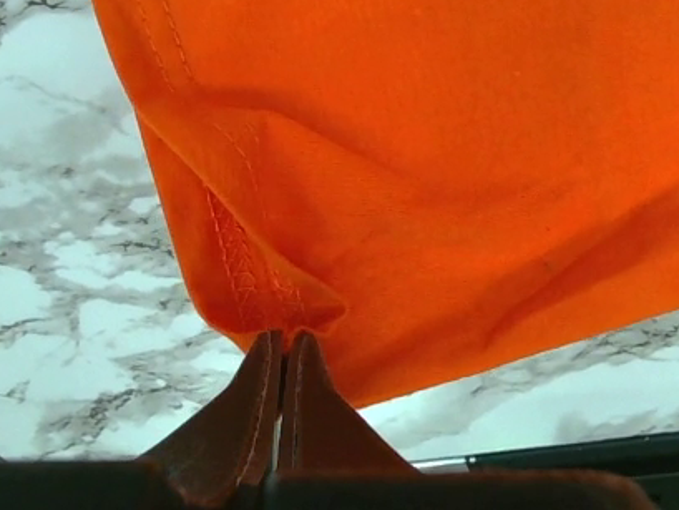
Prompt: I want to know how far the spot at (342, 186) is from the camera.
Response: 18.8cm

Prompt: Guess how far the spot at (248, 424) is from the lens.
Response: 9.0cm

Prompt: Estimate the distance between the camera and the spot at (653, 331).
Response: 22.6cm

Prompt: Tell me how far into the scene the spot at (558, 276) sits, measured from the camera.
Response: 19.8cm

